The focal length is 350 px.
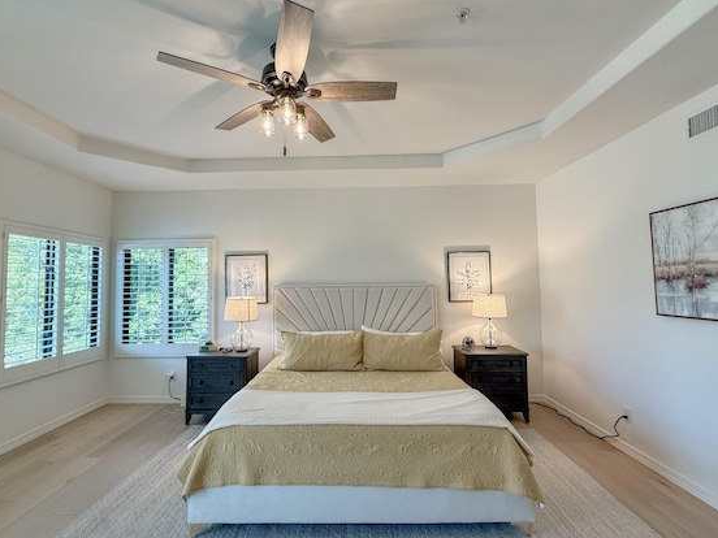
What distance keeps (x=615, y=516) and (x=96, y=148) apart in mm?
4983

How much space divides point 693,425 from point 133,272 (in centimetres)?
556

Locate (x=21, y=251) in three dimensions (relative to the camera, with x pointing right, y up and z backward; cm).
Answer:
(-321, 17, -323)

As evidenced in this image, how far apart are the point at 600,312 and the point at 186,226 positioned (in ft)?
15.4

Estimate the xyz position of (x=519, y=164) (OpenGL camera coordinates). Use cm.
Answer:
(168, 110, -376)

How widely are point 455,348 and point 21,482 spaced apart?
3998mm

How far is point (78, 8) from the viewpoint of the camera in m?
1.70

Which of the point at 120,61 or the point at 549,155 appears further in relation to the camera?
the point at 549,155

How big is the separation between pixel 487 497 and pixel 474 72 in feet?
8.65

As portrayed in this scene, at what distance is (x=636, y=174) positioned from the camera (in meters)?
2.95

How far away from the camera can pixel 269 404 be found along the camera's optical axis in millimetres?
2362

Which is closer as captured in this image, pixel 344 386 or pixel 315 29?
pixel 315 29

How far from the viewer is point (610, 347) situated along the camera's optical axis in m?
3.31

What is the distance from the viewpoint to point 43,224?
3.45 metres

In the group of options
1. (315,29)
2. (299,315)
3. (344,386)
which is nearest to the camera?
(315,29)

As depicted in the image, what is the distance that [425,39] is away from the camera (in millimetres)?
2016

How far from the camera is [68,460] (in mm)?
2905

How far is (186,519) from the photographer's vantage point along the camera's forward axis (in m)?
2.18

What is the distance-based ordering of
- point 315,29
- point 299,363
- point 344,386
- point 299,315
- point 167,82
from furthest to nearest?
point 299,315 > point 299,363 > point 344,386 > point 167,82 > point 315,29

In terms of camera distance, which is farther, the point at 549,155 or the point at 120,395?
the point at 120,395

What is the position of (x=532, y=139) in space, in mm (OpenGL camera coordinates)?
(1532, 1148, -3173)

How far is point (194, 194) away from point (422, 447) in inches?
156

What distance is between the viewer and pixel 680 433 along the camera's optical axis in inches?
103
